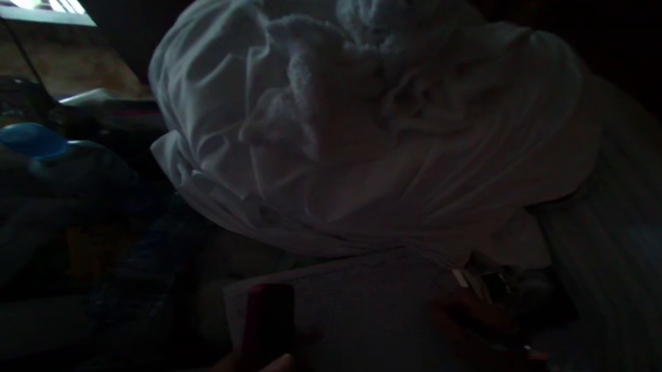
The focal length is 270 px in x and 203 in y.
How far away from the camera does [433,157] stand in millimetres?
195

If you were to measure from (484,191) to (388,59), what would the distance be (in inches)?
5.99

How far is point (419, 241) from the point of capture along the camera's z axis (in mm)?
314

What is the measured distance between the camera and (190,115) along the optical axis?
7.71 inches

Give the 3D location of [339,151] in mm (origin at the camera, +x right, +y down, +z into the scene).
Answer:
(8, -31, 201)

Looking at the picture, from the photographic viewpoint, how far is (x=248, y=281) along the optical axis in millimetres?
309

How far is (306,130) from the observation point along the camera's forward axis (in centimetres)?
17.2

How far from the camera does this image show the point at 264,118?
0.180 m

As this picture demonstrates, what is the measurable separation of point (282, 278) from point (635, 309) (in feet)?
1.381

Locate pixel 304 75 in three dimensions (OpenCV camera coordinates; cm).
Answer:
(-1.3, -8.0, 17.0)

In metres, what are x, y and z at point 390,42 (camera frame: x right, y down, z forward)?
(0.042, -0.126, 0.201)

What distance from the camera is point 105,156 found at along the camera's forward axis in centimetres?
30.3

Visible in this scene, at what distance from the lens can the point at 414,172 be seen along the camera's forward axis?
0.197 meters

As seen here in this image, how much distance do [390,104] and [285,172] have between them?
9.8cm

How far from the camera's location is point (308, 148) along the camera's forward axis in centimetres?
17.6

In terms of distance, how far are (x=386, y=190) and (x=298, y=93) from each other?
0.097m
